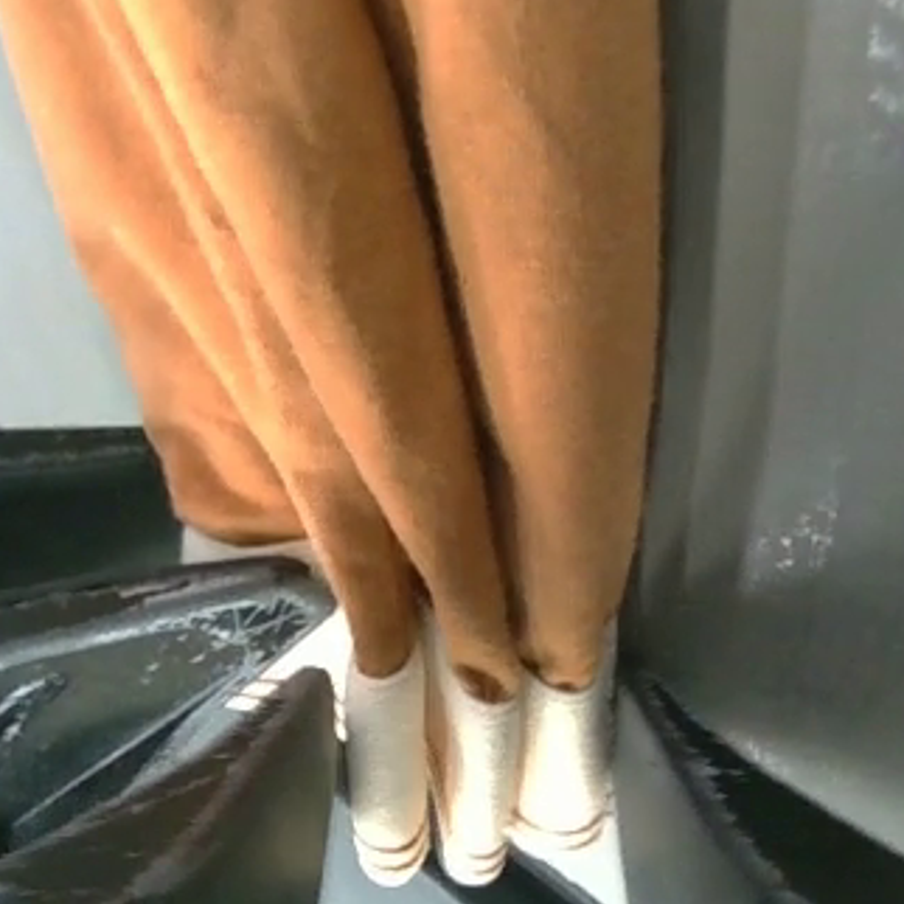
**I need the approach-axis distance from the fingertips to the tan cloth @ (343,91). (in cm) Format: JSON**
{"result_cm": 0.9}

